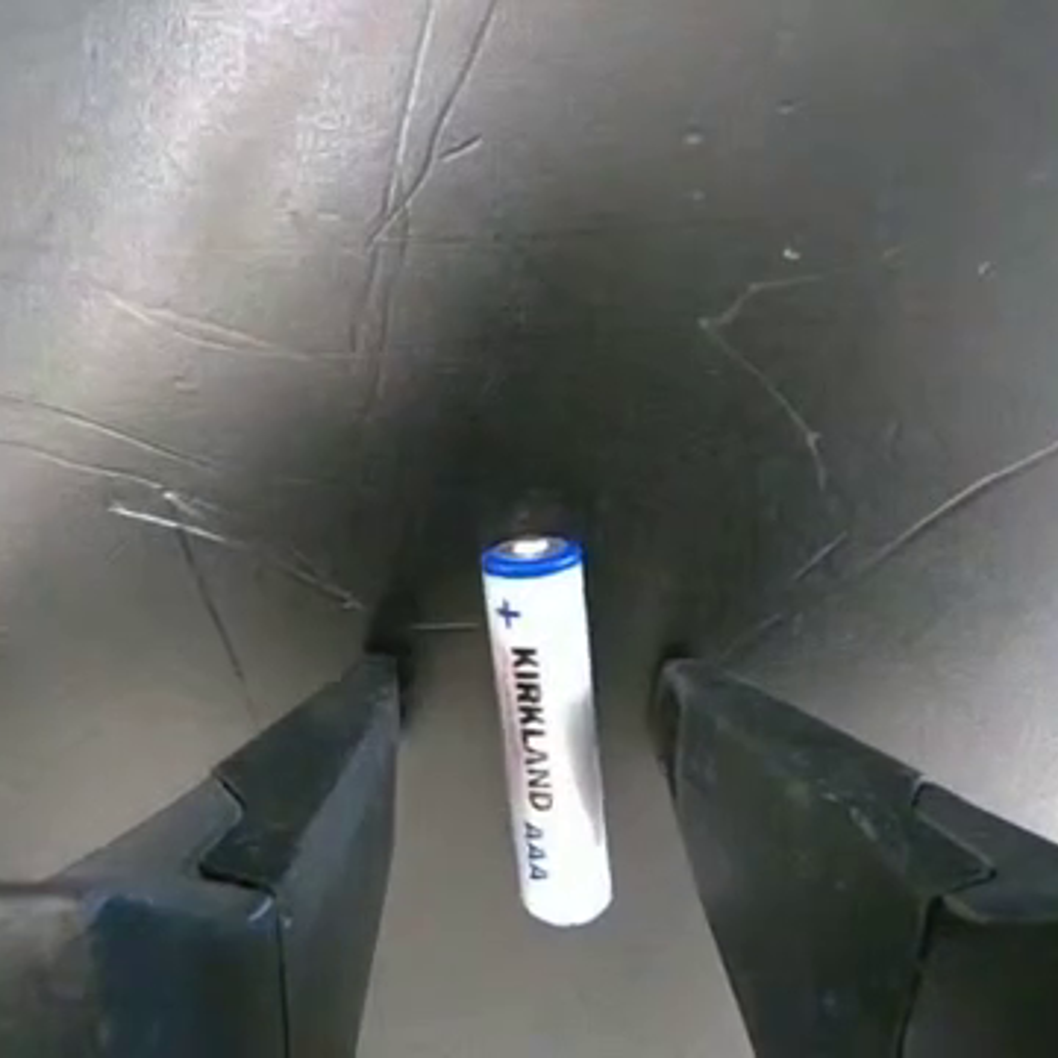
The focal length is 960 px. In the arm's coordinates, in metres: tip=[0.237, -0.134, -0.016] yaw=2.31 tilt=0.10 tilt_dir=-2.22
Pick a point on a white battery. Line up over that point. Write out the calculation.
White battery: at (536, 562)
Where the gripper would land: (531, 705)
Error right in the image ≈ 0.000 m
Error up in the image ≈ 0.019 m
Image right, in the arm's axes = (cos(yaw), sin(yaw)) = (cos(2.31), sin(2.31)) = (-0.674, 0.739)
Image up, in the arm's axes = (-sin(yaw), cos(yaw)) = (-0.739, -0.674)
Move = error right * image right + error up * image up = 0.000 * (-0.674, 0.739) + 0.019 * (-0.739, -0.674) = (-0.014, -0.013) m
Target = tip + move = (0.237, -0.134) + (-0.014, -0.013) = (0.223, -0.147) m
Distance to move = sqrt((-0.014)^2 + (-0.013)^2) = 0.019 m
Lined up already (within 0.02 m)? 0.019 < 0.02, so yes
